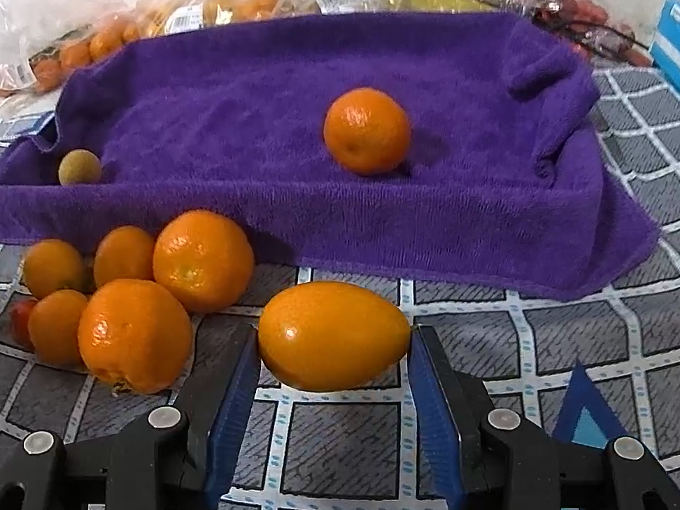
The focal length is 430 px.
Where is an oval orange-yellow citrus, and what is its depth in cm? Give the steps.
Position in the image: (335, 336)
Endpoints: (334, 281), (334, 391)
Size in the image = 391 - 281 = 110 px
Physical size ≈ 3.0 cm
Depth = focal length × physical size / size in the image = 430 × 3.0 / 110 = 11.7 cm
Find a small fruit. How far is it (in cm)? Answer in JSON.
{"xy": [80, 168], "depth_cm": 22.7}
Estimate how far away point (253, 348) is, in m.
0.11
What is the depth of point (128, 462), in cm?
6.1
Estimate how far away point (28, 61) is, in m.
0.35
